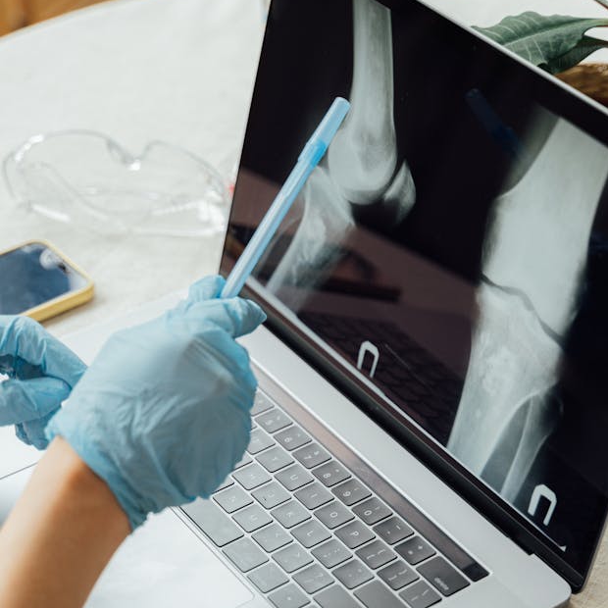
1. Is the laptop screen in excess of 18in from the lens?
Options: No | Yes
Yes
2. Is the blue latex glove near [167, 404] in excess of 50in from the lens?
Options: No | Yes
No
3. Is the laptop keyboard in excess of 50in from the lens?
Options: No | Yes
No
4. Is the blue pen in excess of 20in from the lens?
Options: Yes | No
Yes
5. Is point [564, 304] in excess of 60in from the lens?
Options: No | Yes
No
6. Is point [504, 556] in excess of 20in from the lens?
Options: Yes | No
Yes
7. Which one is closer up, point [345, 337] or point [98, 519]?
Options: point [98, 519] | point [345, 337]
point [98, 519]
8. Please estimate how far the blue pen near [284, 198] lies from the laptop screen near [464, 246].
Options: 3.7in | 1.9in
3.7in
